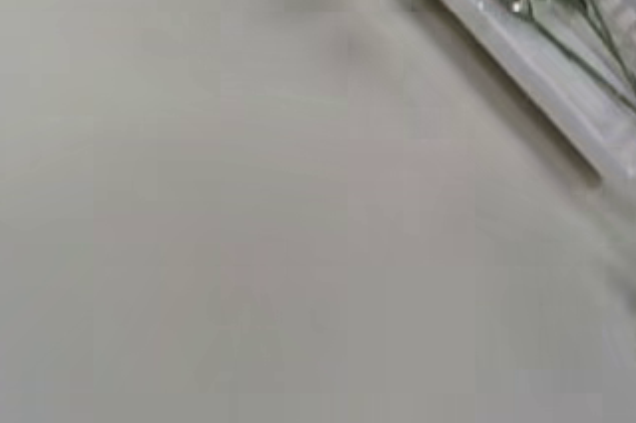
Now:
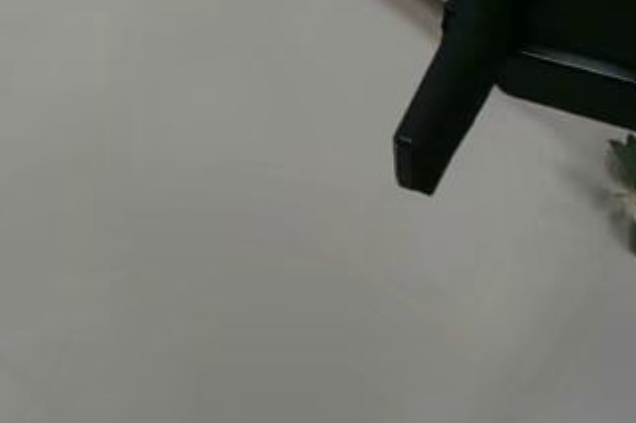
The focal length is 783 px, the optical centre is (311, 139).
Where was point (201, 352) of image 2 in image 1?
[240, 370]
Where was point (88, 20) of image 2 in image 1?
[184, 31]
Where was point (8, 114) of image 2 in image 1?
[97, 103]
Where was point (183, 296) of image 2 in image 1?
[231, 312]
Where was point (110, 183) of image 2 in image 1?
[180, 189]
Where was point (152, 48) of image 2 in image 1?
[237, 69]
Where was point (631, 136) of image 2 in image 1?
out of view
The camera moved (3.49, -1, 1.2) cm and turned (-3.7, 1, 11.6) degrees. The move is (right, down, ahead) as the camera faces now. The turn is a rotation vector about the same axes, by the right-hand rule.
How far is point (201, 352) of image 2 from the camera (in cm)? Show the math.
In image 1: (240, 370)
Lens distortion: small
Corrected for the turn = (240, 370) rotated by (3.7, -1, -11.6) degrees = (270, 327)
Shift in x = 270 - 201 = 69 px
Pixels from centre = 270 - 311 = -41 px
Depth = (focal length * move right - pixels from centre * move ahead) / shift = (783 * 3.49 - (-41) * 1.2) / 69 = (2732.67 - (-49.2)) / 69 = 2781.87 / 69 = 40.3 cm
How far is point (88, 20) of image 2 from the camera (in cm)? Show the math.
In image 1: (184, 31)
Lens distortion: small
Corrected for the turn = (184, 31) rotated by (3.7, -1, -11.6) degrees = (144, 9)
Shift in x = 144 - 88 = 56 px
Pixels from centre = 144 - 311 = -167 px
Depth = (focal length * move right - pixels from centre * move ahead) / shift = (783 * 3.49 - (-167) * 1.2) / 56 = (2732.67 - (-200.4)) / 56 = 2933.07 / 56 = 52.4 cm
